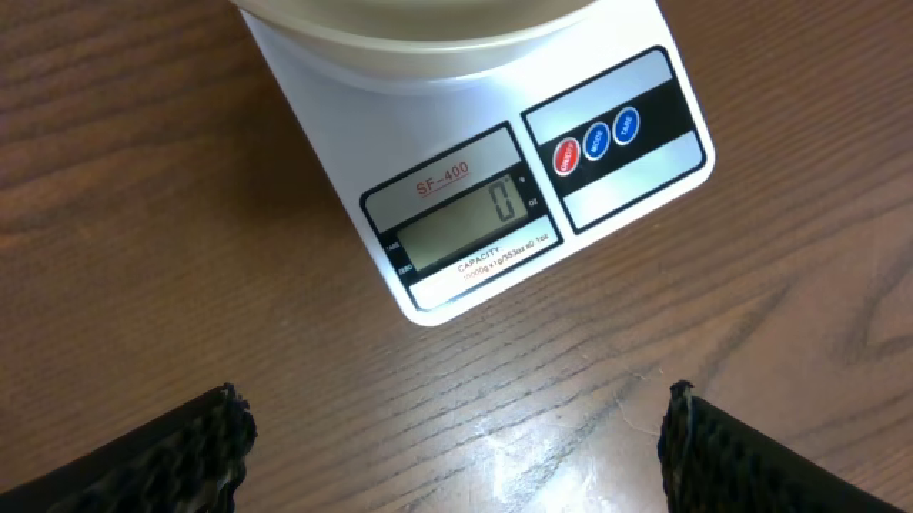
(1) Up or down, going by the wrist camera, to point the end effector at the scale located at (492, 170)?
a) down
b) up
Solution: b)
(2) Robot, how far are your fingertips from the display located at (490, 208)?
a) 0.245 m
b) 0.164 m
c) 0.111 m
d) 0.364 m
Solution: c)
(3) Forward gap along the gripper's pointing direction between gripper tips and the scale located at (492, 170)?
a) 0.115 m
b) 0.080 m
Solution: a)
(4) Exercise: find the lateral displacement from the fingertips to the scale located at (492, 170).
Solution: right by 0.014 m
